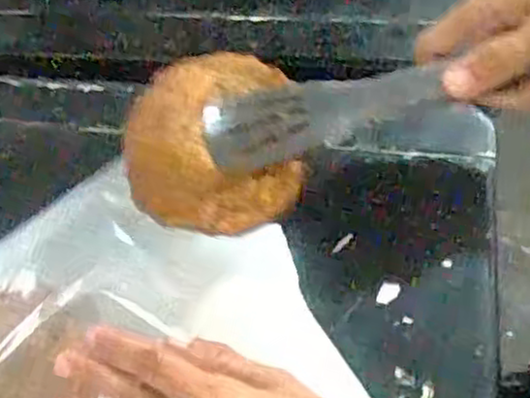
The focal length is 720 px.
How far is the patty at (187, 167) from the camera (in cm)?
37.3
